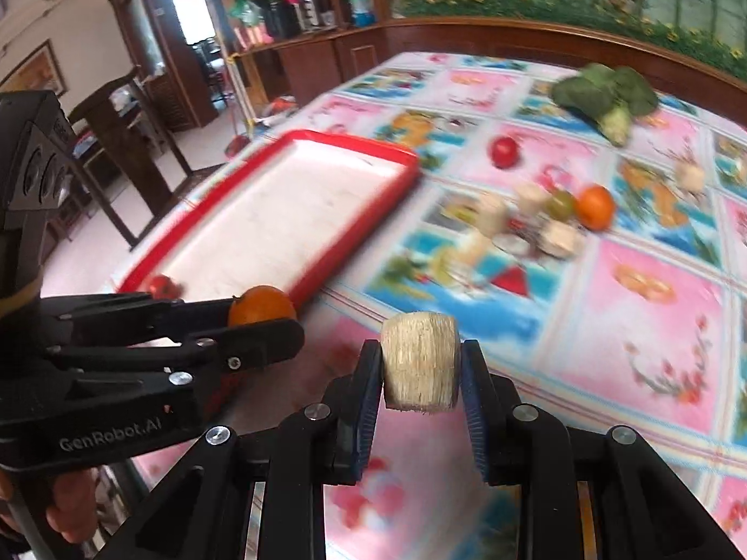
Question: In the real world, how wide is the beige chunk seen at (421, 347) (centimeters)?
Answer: 2.5 centimeters

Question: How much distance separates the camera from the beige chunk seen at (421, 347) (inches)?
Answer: 4.2 inches

